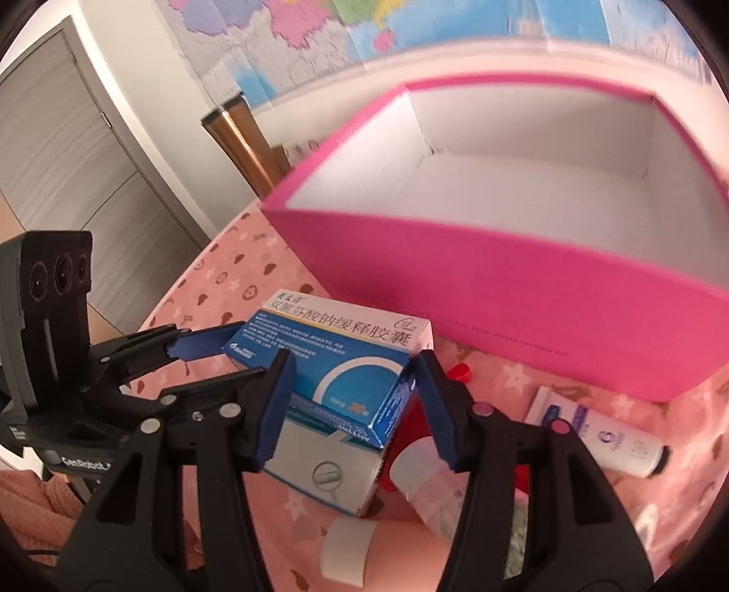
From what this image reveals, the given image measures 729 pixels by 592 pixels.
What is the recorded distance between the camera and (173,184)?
1.11m

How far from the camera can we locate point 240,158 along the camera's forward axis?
41.1 centimetres

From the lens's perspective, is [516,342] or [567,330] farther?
[516,342]

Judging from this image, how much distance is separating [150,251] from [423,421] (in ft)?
4.76

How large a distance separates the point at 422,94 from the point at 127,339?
0.37 metres

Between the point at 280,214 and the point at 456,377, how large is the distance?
0.471 feet

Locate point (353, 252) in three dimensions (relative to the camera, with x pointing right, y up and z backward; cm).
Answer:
(0.0, 1.9, -15.4)

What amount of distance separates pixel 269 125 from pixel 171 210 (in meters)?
0.97

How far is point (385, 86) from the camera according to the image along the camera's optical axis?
1.034ft

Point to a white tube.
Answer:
(615,444)

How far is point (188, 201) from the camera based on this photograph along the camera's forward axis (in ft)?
3.93

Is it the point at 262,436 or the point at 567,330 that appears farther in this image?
the point at 567,330

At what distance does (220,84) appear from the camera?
46.4 cm

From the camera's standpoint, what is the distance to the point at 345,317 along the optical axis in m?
0.14

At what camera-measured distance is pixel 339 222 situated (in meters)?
0.14

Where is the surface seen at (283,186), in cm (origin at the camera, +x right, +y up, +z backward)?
(-5.1, 7.2, -19.0)

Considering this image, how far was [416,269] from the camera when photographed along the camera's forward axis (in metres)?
0.13

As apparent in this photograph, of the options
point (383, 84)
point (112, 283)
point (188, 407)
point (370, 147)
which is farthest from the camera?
point (112, 283)
